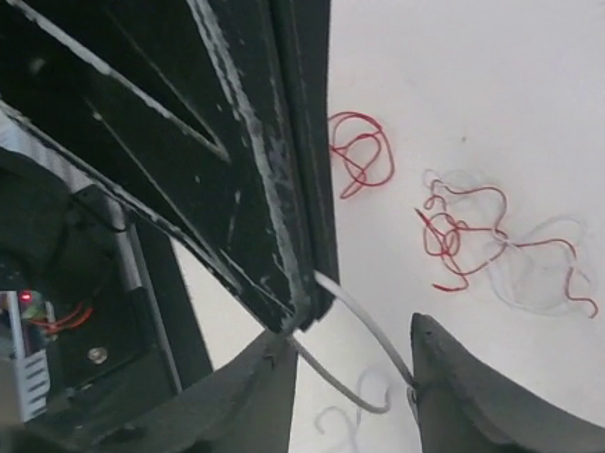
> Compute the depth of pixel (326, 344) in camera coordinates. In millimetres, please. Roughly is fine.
408 millimetres
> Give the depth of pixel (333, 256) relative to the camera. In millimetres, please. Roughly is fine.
108 millimetres
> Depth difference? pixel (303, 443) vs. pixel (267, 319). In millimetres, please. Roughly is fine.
268 millimetres
